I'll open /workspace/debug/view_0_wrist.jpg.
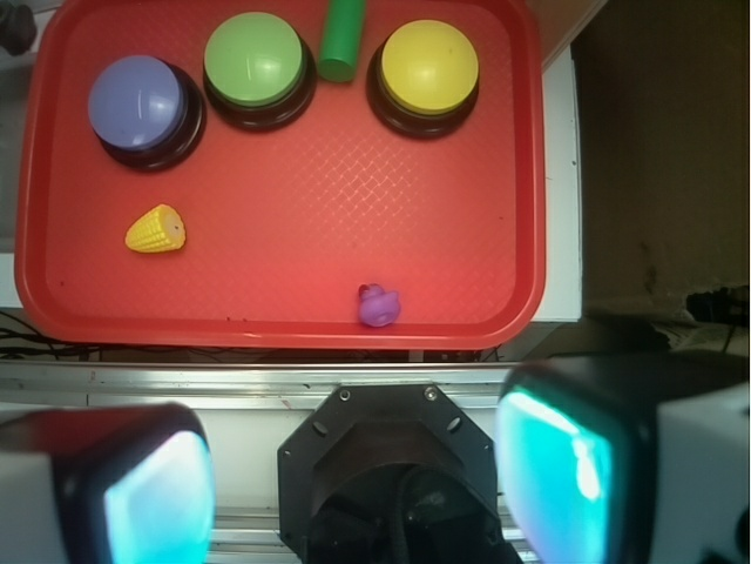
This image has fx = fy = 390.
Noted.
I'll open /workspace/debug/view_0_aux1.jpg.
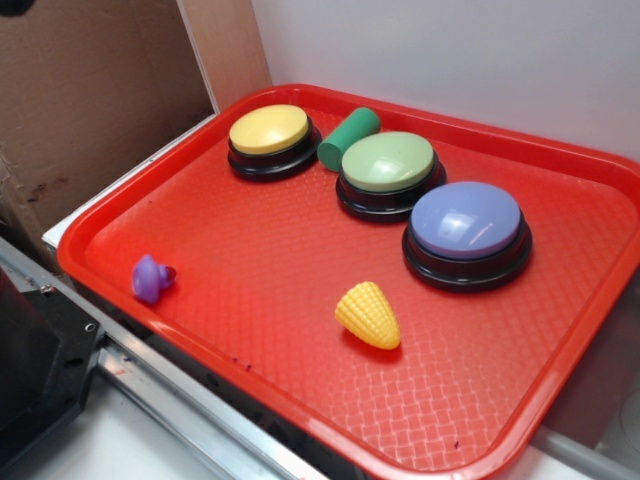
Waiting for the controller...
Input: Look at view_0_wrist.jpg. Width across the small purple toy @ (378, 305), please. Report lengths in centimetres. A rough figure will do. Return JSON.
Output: {"estimate_cm": 3}
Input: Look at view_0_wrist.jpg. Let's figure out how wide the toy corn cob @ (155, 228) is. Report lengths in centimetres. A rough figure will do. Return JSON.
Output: {"estimate_cm": 4}
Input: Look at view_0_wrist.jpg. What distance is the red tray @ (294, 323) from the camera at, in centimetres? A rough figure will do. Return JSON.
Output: {"estimate_cm": 29}
